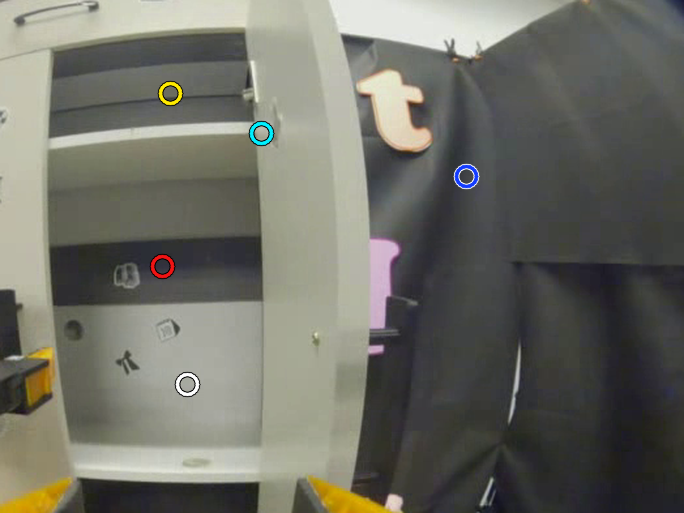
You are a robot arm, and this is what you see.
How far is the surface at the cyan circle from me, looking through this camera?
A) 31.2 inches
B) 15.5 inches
B) 15.5 inches
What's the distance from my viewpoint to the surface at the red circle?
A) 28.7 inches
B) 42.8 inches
A) 28.7 inches
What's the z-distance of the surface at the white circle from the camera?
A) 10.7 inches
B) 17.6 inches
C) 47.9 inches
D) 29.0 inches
D) 29.0 inches
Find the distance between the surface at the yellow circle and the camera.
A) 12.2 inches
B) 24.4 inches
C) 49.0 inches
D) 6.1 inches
B) 24.4 inches
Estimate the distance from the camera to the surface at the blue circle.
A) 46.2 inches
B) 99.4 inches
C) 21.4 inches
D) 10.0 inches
A) 46.2 inches
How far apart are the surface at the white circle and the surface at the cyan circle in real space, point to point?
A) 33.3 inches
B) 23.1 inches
B) 23.1 inches
